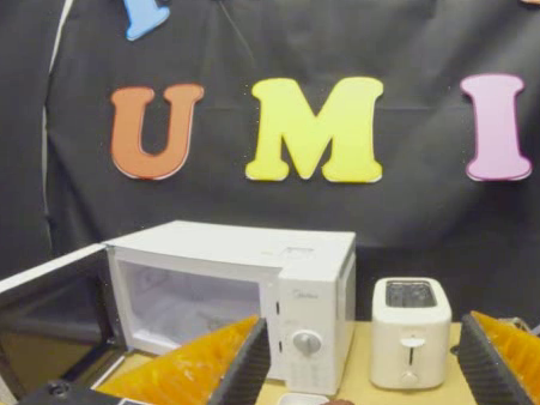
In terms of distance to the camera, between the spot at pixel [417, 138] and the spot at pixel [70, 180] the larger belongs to the spot at pixel [70, 180].
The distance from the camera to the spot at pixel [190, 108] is 1.042 m.
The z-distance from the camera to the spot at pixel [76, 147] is 1.065 m.
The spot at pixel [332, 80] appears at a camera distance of 0.965 m.
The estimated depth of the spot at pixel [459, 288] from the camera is 0.886 m.
